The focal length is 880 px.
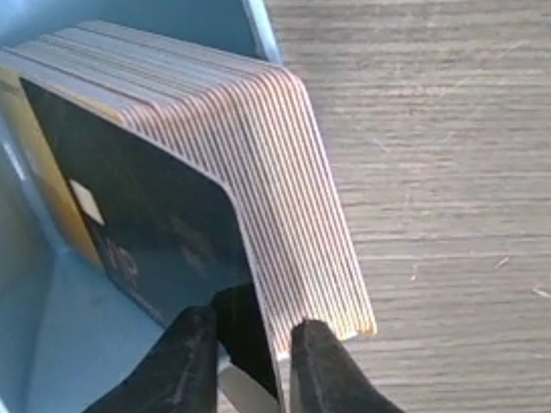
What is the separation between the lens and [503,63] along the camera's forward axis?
0.737ft

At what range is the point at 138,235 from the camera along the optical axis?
0.551 feet

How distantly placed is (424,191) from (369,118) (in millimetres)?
27

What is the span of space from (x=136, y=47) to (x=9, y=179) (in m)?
0.059

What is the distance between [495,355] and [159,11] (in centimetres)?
14.6

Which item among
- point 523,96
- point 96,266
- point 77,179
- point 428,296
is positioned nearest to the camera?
point 77,179

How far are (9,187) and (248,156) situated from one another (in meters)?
0.094

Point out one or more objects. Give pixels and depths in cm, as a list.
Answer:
- black card [148, 219]: 15.8 cm

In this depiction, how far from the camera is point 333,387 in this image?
104 mm

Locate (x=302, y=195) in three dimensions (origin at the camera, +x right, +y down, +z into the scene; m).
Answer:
(0.004, -0.002, 0.144)

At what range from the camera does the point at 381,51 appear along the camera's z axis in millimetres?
221

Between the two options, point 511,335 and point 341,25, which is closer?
point 341,25

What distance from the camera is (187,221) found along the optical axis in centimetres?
14.2

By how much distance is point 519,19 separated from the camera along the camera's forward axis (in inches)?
8.64

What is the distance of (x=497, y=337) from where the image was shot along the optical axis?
0.266 m

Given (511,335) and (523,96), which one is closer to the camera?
(523,96)

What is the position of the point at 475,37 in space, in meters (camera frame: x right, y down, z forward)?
(0.050, -0.042, 0.221)

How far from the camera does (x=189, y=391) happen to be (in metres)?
0.104
